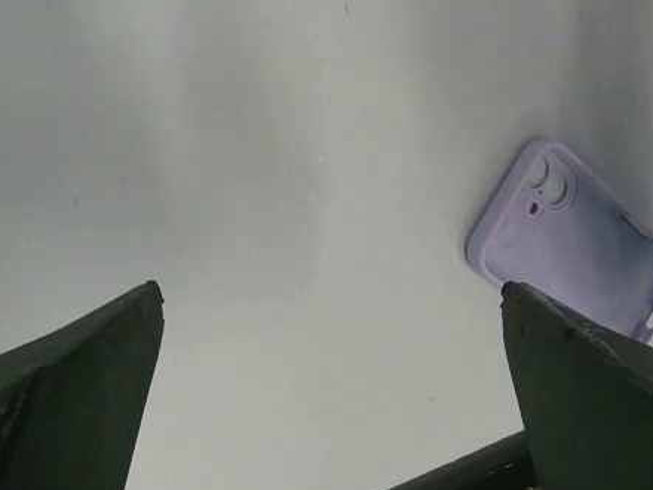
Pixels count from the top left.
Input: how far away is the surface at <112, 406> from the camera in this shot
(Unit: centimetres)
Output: 11.9 centimetres
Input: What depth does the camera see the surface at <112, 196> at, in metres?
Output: 0.206 metres
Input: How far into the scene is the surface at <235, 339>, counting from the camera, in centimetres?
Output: 24.0 centimetres
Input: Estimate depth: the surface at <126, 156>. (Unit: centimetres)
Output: 20.5 centimetres
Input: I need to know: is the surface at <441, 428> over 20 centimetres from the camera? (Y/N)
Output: Y
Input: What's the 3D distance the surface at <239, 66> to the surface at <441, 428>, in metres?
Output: 0.206 metres
